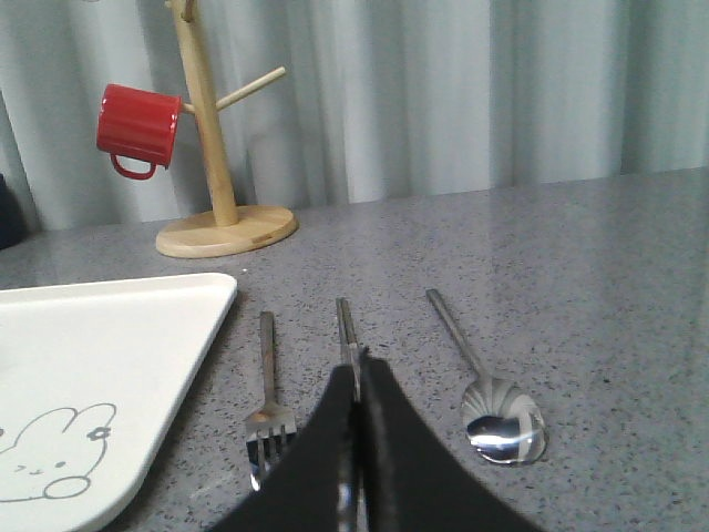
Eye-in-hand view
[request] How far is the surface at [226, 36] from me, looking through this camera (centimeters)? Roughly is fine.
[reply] Looks like 61 centimeters.
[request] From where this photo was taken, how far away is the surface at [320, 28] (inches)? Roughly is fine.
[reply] Close to 23 inches.
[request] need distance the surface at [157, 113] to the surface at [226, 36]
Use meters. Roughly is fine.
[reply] That's roughly 0.16 meters.
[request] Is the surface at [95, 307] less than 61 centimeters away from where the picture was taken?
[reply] Yes
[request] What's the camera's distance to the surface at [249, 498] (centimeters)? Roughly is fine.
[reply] The depth is 7 centimeters.
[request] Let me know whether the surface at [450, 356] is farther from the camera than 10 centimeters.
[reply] Yes
